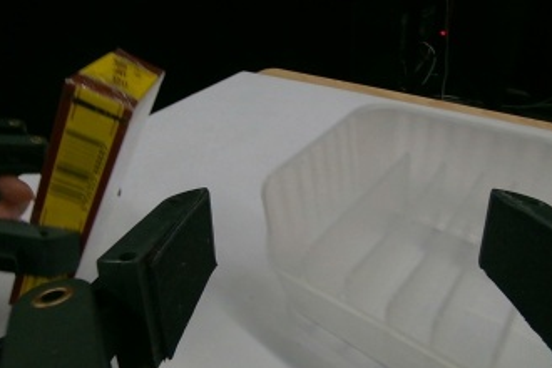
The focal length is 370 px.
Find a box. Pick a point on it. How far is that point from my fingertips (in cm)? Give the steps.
Where the fingertips would meet: at (344, 216), depth ≈ 11.2 cm
Box: at (87, 146), depth ≈ 13.8 cm
Forward = object depth - fingertip depth = 13.8 - 11.2 = 2.6 cm
Right of the fingertips ≈ -9.6 cm
Down from the fingertips ≈ -2.5 cm
Total distance = √(forward² + right² + down²) = √(2.6² + (-9.6)² + (-2.5)²) = 10.3 cm
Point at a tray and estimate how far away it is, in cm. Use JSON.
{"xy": [464, 188], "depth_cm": 25.6}
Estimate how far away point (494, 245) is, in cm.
9.5
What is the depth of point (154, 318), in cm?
6.7
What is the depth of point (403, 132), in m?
0.266
